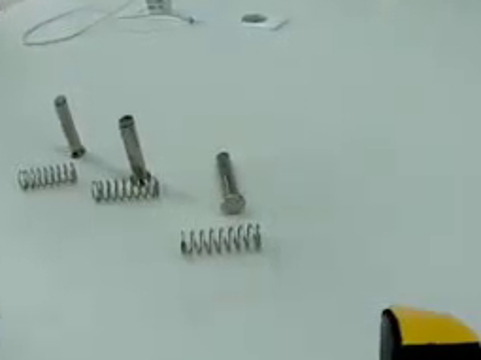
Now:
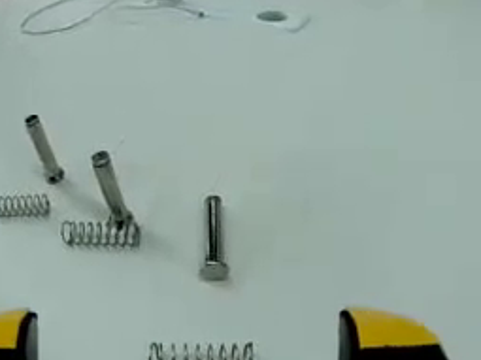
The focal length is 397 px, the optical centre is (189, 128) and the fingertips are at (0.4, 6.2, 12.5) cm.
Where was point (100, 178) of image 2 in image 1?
[125, 139]
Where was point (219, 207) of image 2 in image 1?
[229, 161]
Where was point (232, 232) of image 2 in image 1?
[243, 179]
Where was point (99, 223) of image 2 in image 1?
[123, 181]
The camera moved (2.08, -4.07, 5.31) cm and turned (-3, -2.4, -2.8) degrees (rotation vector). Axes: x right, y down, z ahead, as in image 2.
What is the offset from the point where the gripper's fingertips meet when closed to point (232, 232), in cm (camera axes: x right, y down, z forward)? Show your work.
Match in image 1: (243, 179)
Lens distortion: small
Without the rotation = (243, 179) rotated by (3, 2.4, 2.8) degrees = (258, 161)
Disparity in y = 161 - 232 = -71 px
Pixels from centre = 161 - 128 = 33 px
Depth = (focal length * move down - pixels from centre * move ahead) / disparity = (397 * (-4.07) - 33 * 5.31) / (-71) = (-1615.79 - 175.23) / (-71) = -1791.02 / (-71) = 25.2 cm
Right of the camera: about 2.8 cm
Down from the camera: about 6.8 cm
Offset = (right, down, depth) - fingertips = (2.8, 6.8, 25.2) - (0.4, 6.2, 12.5) = (2.4, 0.6, 12.7) cm
Between the fingers? no
